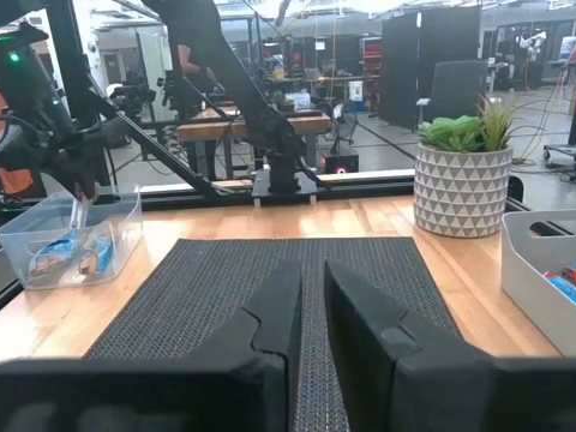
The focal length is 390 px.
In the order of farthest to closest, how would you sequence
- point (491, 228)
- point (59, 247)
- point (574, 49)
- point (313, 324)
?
point (574, 49) > point (491, 228) > point (59, 247) > point (313, 324)

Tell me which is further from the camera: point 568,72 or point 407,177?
point 568,72

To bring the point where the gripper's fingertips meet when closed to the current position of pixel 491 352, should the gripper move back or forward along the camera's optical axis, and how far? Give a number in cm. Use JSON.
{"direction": "forward", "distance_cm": 23.8}

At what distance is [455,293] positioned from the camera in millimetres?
437

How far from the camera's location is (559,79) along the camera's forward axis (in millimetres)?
4106

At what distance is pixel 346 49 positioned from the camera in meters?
4.310

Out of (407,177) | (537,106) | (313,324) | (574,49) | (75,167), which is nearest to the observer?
(313,324)

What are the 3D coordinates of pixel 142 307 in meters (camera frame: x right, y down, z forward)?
(-0.167, 0.105, 0.441)

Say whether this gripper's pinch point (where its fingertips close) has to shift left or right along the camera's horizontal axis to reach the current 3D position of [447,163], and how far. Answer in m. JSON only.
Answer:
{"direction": "right", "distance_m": 0.210}

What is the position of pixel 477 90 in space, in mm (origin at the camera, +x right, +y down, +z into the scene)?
(1676, -1113, 3468)

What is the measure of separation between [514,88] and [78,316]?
4.920 meters

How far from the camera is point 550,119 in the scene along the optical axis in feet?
13.800

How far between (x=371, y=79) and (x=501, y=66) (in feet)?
4.534

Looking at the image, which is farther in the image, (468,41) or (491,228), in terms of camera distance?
(468,41)

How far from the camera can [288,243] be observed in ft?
1.929

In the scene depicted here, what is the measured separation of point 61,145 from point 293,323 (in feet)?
1.702

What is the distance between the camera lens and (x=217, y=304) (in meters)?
0.442

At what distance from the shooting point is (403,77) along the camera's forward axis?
4.270m

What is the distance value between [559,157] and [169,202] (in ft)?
14.274

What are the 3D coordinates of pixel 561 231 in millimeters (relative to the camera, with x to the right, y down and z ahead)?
(348, 19, 499)

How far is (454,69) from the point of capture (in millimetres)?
3529

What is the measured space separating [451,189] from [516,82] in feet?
14.923

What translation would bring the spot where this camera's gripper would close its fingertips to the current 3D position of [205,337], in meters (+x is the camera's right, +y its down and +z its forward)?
(-0.090, 0.103, 0.276)

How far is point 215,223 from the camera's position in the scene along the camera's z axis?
0.682m

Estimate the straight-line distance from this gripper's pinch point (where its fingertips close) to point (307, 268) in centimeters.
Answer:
40.5

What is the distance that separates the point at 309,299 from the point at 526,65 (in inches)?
189.03

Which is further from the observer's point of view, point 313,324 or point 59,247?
point 59,247
